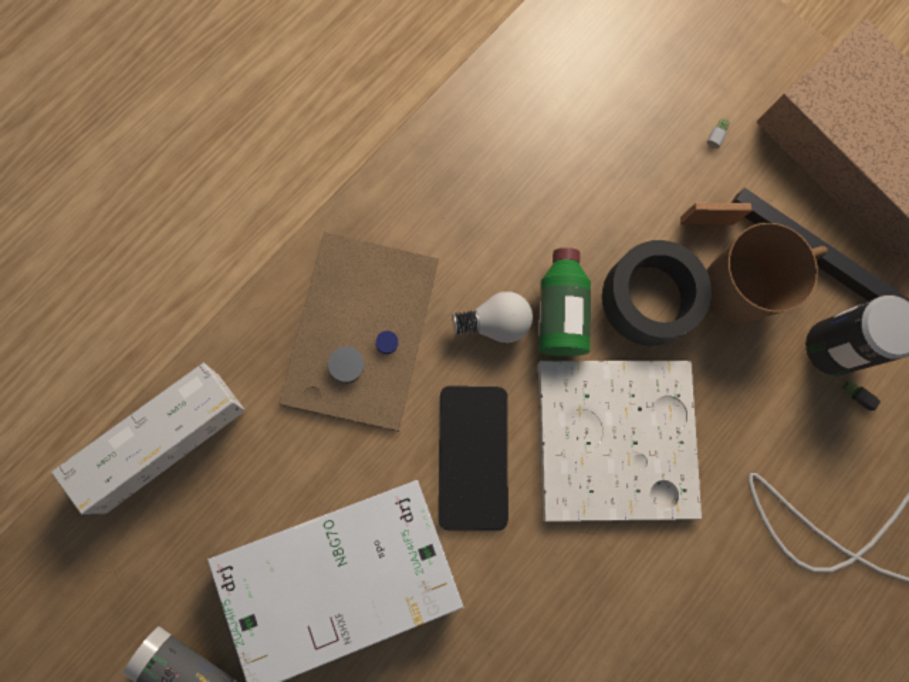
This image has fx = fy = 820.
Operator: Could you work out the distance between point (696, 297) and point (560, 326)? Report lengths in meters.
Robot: ~0.16 m
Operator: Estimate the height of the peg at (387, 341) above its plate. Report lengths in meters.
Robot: ~0.01 m
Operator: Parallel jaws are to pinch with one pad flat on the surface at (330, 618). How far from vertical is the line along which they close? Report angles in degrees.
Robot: ~0°
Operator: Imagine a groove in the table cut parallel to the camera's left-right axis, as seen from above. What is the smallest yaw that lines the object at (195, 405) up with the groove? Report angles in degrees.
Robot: ~38°
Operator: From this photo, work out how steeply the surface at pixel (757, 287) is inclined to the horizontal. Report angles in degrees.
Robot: ~0°
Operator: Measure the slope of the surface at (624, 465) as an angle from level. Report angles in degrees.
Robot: ~1°
